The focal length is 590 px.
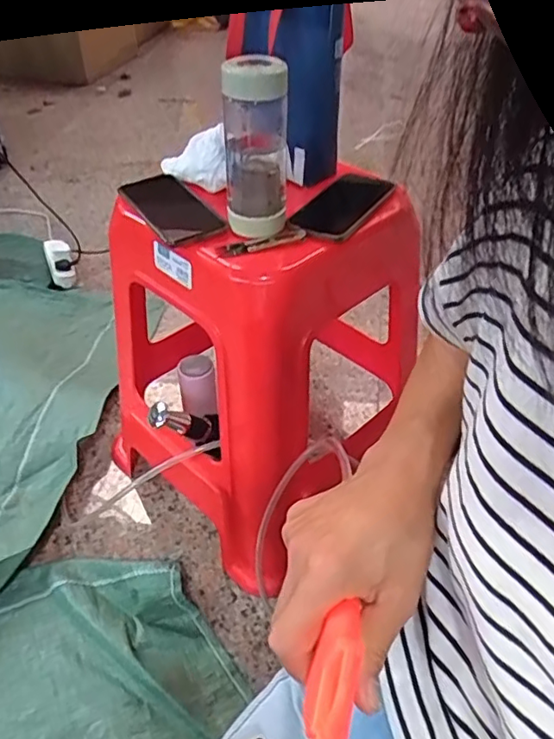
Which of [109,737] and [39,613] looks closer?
[109,737]

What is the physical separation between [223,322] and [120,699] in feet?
1.668

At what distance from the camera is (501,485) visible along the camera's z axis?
11.11 inches

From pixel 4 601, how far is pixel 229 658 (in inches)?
13.13

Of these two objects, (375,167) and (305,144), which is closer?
(305,144)

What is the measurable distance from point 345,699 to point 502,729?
0.322ft

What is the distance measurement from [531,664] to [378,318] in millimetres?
1120

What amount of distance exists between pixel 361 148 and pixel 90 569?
0.713 metres

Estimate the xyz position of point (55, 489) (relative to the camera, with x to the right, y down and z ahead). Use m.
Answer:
(-0.363, 0.196, 0.973)

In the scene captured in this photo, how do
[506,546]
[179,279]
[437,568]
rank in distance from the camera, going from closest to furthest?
[506,546] < [437,568] < [179,279]

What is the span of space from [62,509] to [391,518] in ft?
2.502

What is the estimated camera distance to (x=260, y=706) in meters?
0.440

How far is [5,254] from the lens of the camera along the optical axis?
55.98 inches

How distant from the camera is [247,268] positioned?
63.0 cm

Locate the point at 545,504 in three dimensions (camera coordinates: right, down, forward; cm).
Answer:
(12.1, 6.1, 26.8)

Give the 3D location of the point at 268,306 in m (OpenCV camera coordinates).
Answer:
(-0.009, -0.069, 0.643)

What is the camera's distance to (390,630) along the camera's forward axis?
31.6cm

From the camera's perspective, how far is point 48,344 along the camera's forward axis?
3.985 ft

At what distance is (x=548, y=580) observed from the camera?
26.7cm

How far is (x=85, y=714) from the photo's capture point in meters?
0.754

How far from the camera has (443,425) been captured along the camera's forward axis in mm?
370

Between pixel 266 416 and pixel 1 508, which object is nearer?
pixel 266 416

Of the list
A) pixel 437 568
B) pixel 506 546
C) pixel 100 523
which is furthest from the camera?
pixel 100 523
